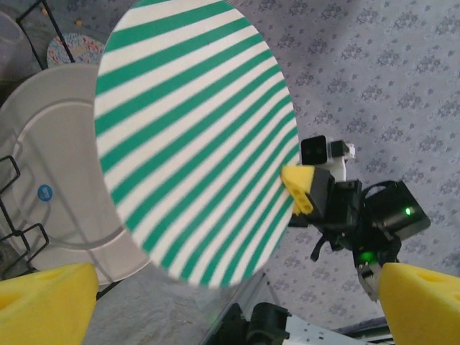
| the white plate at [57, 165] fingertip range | 12.0 inches |
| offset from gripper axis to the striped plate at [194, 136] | 1.3 inches left and 0.1 inches up |
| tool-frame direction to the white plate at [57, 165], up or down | down |
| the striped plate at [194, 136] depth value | 8.8 inches |
